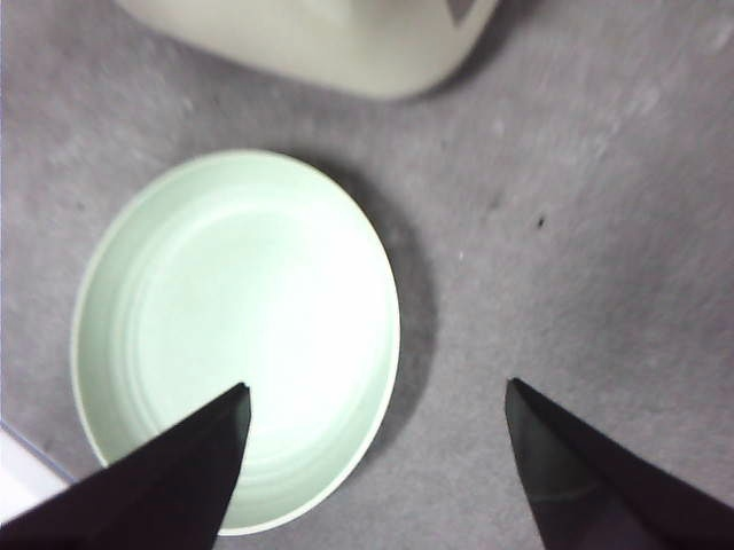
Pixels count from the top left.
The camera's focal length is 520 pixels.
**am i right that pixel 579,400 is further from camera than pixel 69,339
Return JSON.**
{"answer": false}

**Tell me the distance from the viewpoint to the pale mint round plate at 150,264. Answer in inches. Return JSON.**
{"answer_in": 12.2}

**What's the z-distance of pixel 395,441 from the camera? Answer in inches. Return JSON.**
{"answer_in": 10.2}

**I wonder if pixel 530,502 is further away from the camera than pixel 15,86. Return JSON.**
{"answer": false}

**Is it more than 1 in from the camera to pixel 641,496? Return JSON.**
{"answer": true}

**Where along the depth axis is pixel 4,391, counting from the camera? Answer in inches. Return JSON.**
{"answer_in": 13.9}

